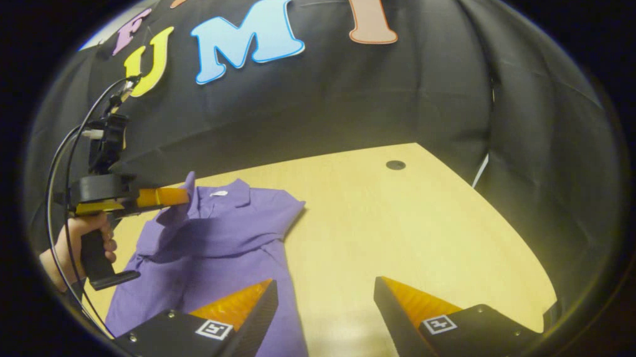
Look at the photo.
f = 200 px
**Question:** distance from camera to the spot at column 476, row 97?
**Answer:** 44.8 cm

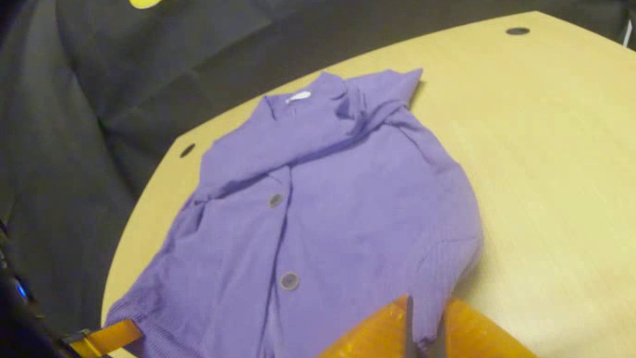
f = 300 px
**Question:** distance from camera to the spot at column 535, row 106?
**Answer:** 29.3 cm

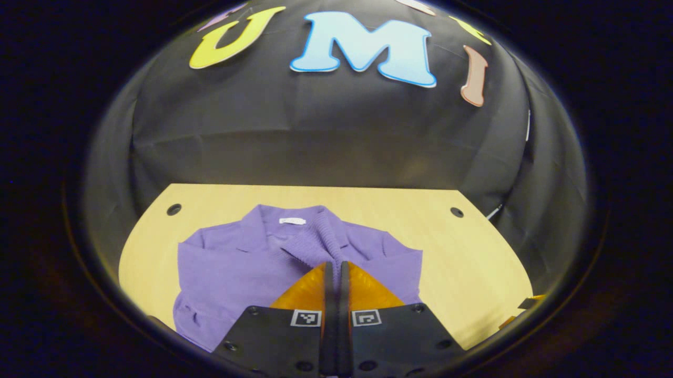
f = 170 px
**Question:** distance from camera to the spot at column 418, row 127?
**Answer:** 42.9 cm

